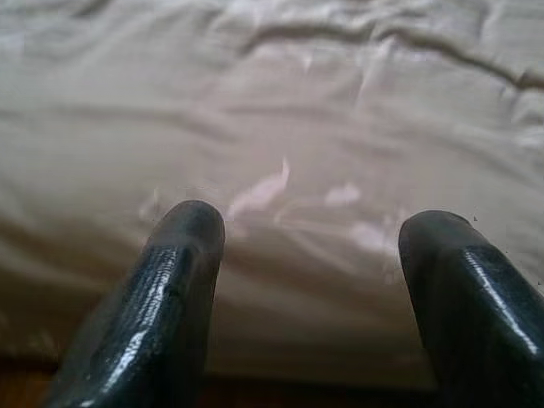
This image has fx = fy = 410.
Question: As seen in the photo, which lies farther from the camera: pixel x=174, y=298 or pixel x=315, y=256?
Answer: pixel x=315, y=256

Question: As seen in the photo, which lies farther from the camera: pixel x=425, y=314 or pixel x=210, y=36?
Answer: pixel x=210, y=36

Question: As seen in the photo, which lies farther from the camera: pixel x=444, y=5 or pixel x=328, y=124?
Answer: pixel x=444, y=5

